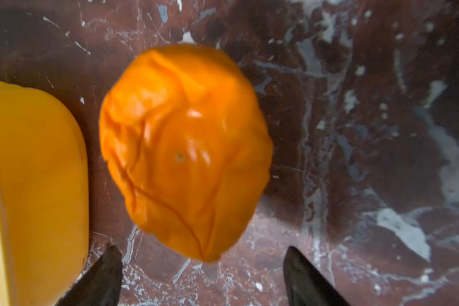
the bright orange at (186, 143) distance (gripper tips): 0.05 metres.
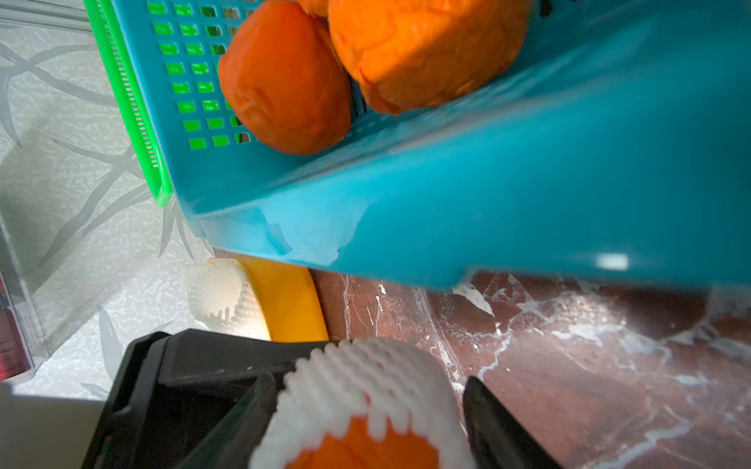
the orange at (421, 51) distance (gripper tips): 0.10 metres.
